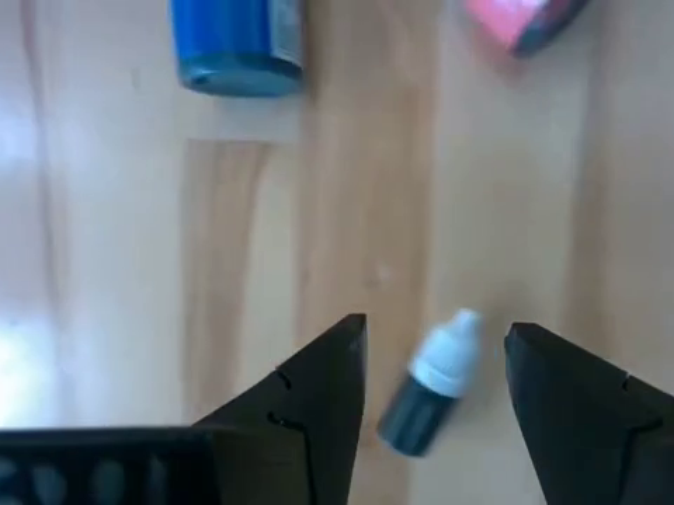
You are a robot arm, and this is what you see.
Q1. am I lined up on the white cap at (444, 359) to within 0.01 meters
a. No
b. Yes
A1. a.

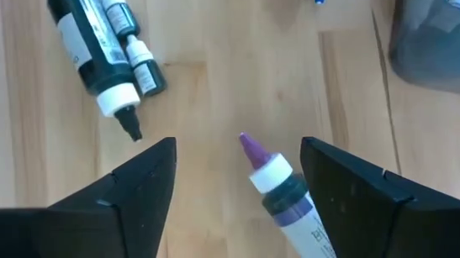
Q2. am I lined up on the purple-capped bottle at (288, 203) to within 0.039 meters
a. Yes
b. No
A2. b.

